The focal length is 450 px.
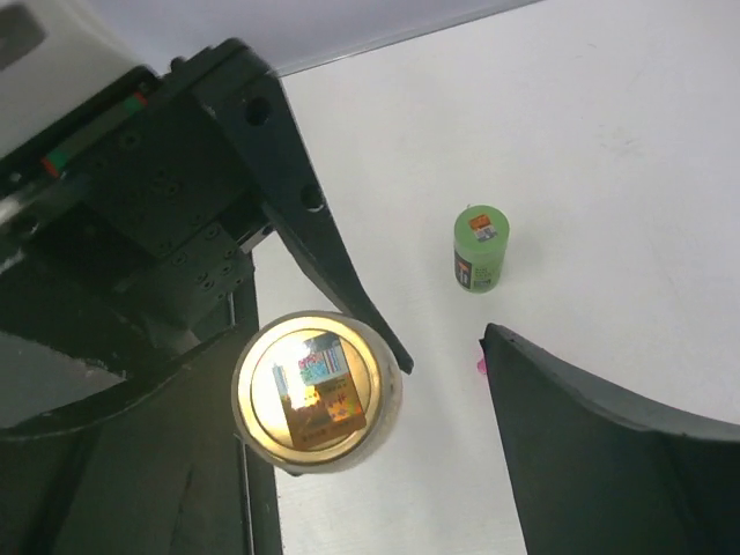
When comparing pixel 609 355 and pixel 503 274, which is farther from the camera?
pixel 503 274

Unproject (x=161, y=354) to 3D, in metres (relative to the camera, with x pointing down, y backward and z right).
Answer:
(0.022, -0.140, -0.066)

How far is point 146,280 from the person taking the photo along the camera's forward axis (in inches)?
6.26

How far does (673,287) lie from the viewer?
0.458 m

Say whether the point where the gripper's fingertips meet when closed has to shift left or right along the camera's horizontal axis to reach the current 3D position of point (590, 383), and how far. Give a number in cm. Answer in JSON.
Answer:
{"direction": "right", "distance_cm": 4.7}

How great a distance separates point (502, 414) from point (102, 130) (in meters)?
0.134

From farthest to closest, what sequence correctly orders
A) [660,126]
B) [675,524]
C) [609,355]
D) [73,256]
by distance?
[660,126], [609,355], [73,256], [675,524]

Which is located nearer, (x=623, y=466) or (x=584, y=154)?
(x=623, y=466)

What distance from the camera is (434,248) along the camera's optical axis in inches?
20.50

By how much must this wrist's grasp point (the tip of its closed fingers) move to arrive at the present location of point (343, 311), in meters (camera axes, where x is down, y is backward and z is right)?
(-0.007, -0.024, -0.009)

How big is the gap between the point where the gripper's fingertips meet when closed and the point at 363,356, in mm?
38

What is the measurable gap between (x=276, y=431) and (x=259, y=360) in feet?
0.059

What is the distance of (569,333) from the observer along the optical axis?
460 millimetres

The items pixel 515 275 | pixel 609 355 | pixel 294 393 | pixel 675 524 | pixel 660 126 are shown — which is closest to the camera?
pixel 675 524

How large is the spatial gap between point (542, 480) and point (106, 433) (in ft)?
0.289

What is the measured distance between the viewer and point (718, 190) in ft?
1.596

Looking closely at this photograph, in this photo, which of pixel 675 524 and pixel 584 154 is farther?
pixel 584 154

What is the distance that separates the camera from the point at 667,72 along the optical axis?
0.553 meters

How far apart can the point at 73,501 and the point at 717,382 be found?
0.516m

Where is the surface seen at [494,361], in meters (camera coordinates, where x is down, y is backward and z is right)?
(0.024, -0.139, 0.038)

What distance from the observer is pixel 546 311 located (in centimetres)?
47.1

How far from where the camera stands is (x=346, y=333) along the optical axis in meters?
0.113

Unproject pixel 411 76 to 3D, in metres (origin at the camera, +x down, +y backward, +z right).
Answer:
(-0.286, -0.622, 0.055)

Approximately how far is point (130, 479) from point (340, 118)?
0.599 meters

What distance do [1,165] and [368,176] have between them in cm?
48.0

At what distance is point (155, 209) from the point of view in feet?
0.457

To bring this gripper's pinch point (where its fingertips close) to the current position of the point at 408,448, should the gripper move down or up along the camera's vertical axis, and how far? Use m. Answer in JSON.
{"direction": "down", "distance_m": 0.146}
